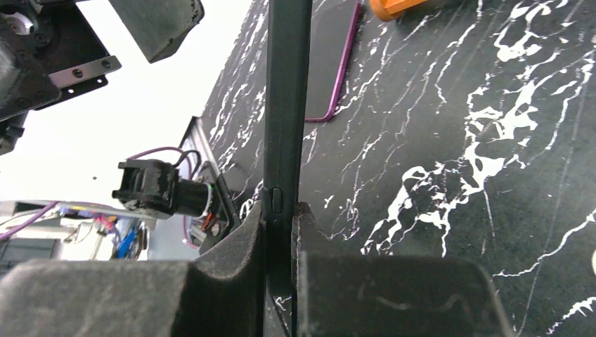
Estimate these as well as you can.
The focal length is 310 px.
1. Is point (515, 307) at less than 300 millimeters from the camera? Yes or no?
Yes
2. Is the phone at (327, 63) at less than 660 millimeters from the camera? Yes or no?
Yes
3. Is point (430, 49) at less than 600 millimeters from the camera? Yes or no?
Yes
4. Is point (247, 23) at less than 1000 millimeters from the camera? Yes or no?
Yes
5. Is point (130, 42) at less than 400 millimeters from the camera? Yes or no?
No
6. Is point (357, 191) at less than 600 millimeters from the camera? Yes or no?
Yes
